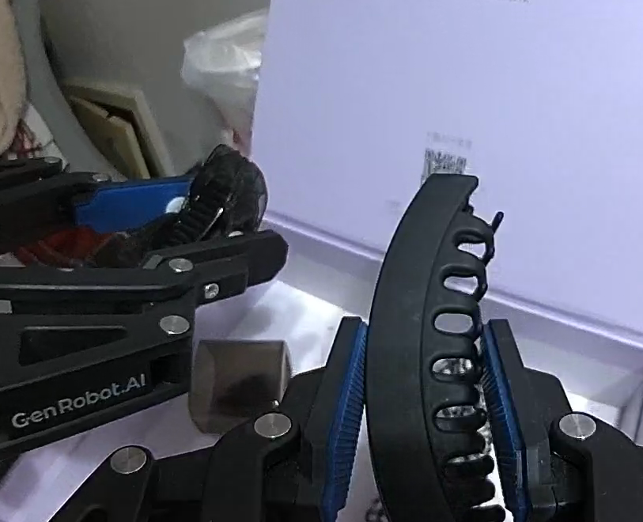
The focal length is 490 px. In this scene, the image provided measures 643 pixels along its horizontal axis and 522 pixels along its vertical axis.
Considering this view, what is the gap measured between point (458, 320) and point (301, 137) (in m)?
0.14

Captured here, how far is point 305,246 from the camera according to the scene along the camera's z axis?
0.25m

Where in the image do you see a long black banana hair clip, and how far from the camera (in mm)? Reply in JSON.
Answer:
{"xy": [436, 350], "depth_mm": 112}

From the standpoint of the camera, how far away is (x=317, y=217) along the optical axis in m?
0.24

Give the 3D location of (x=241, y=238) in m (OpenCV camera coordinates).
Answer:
(-0.026, -0.007, 0.158)

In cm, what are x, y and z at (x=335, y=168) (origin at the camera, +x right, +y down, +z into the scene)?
(0.6, -4.3, 22.5)

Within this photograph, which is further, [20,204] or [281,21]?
[281,21]

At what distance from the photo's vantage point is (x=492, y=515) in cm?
9.7

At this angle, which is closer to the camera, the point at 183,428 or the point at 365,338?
the point at 365,338

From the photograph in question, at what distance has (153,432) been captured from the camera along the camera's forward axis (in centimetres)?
24.8

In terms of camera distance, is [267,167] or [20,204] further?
[267,167]

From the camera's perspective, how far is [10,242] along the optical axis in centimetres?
14.6

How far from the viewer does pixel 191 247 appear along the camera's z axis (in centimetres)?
14.5

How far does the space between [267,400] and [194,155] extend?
0.69 metres

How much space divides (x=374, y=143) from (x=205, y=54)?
126 mm

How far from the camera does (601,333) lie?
0.17m

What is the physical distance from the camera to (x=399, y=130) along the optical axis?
0.654 feet

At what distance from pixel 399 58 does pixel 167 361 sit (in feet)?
0.50
